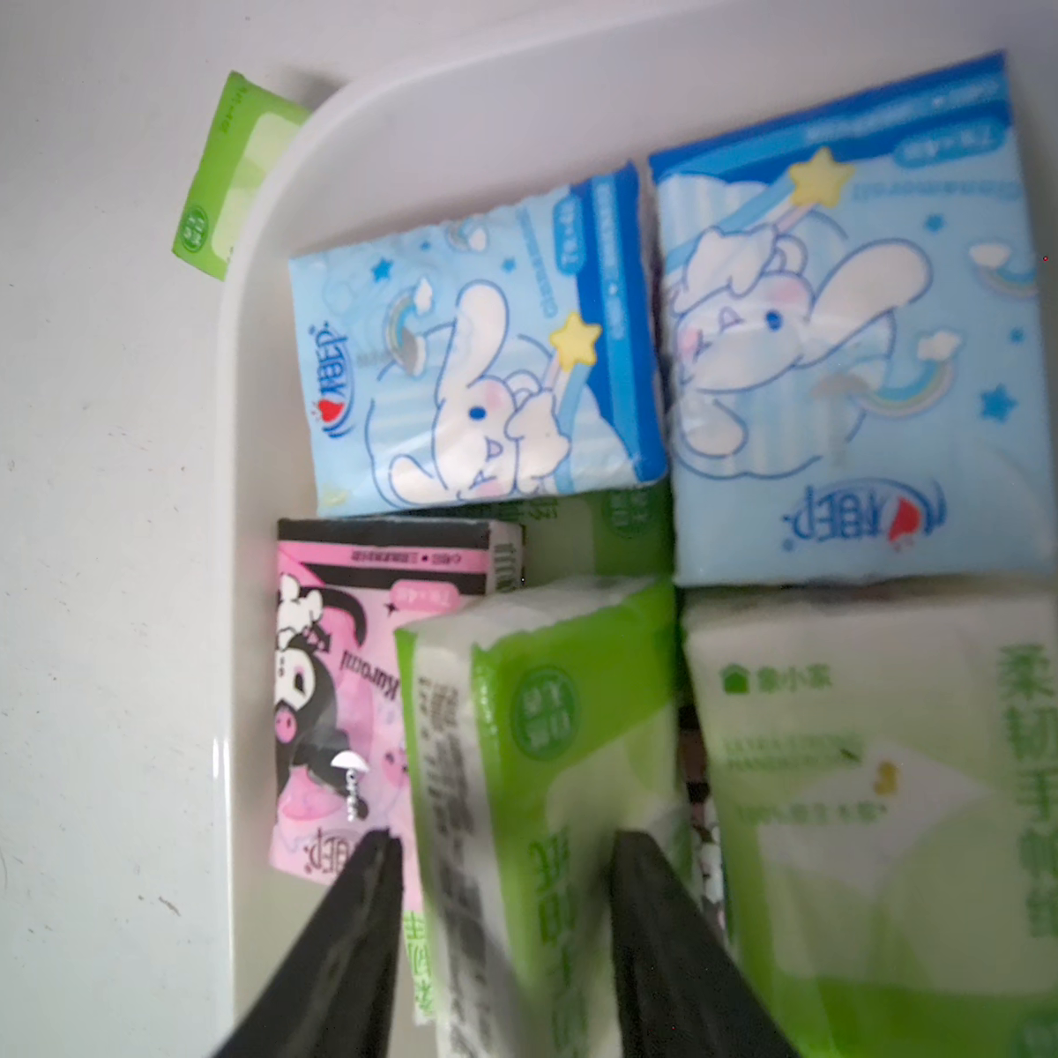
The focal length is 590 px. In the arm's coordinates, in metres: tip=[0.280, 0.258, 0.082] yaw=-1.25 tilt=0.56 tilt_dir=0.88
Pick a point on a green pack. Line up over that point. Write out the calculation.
Green pack: at (558, 733)
Where the gripper would land: (493, 864)
Gap right in the picture ≈ 0.014 m
Gap up in the picture ≈ 0.025 m
Picture right, in the arm's axes = (cos(yaw), sin(yaw)) = (cos(-1.25), sin(-1.25)) = (0.315, -0.949)
Picture up, in the arm's axes = (-sin(yaw), cos(yaw)) = (0.949, 0.315)
Move = gap right * picture right + gap up * picture up = 0.014 * (0.315, -0.949) + 0.025 * (0.949, 0.315) = (0.028, -0.005) m
Target = tip + move = (0.280, 0.258) + (0.028, -0.005) = (0.308, 0.253) m
Distance to move = sqrt(0.028^2 + (-0.005)^2) = 0.028 m
Lined up already (within 0.02 m)? 0.028 >= 0.02, so no
